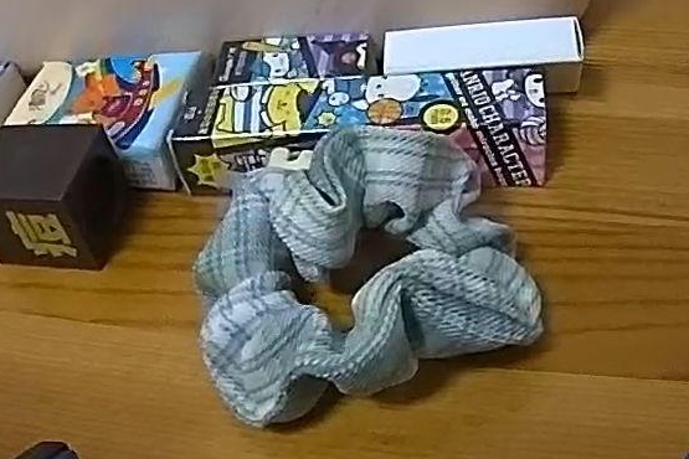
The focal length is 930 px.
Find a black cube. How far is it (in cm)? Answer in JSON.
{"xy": [44, 192], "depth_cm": 25.4}
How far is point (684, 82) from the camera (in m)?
0.296
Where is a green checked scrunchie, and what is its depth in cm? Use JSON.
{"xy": [458, 294], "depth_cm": 21.2}
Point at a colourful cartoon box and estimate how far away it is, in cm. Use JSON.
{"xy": [134, 98], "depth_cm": 29.1}
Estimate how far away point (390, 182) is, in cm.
22.0
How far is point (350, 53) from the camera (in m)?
0.289
